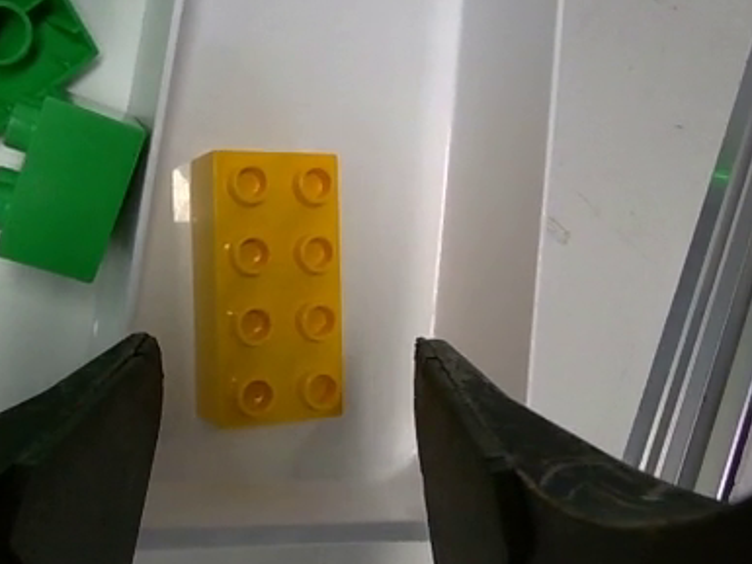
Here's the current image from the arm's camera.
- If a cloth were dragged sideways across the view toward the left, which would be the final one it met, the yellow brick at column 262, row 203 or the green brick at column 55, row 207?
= the green brick
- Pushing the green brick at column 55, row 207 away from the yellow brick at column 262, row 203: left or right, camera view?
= left
